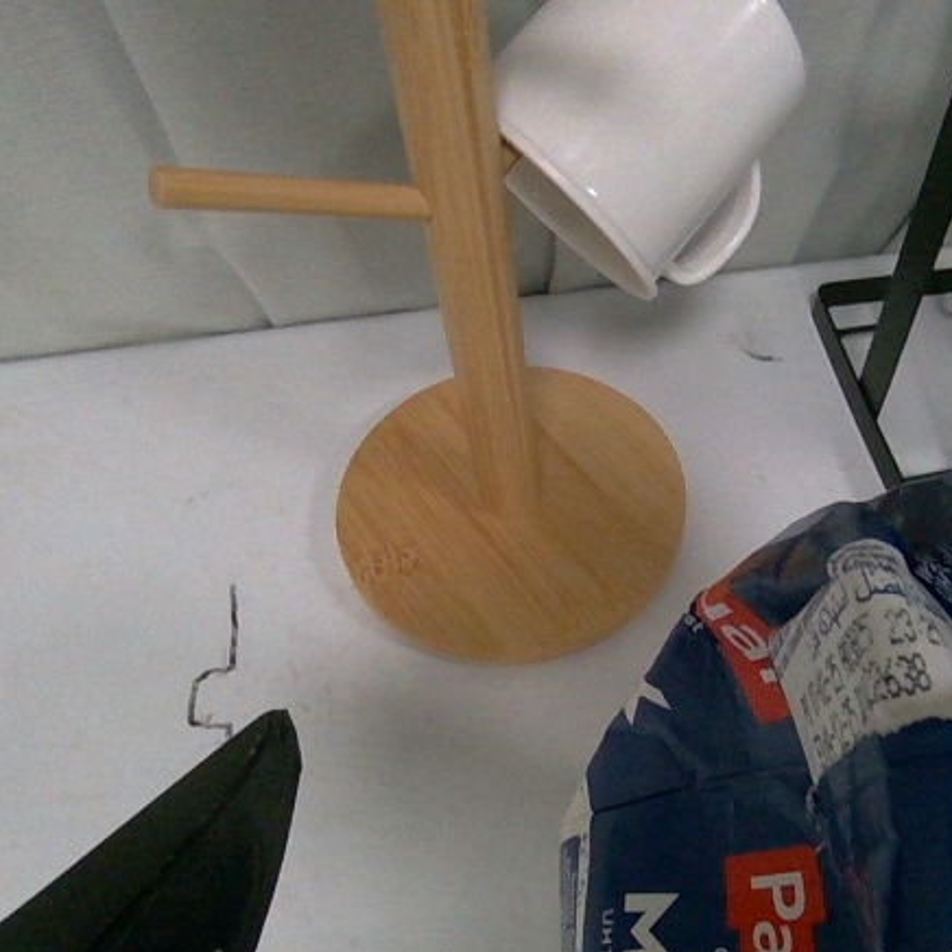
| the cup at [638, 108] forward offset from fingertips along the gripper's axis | 0.143m |
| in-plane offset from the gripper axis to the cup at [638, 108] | right 0.009m, then up 0.055m |
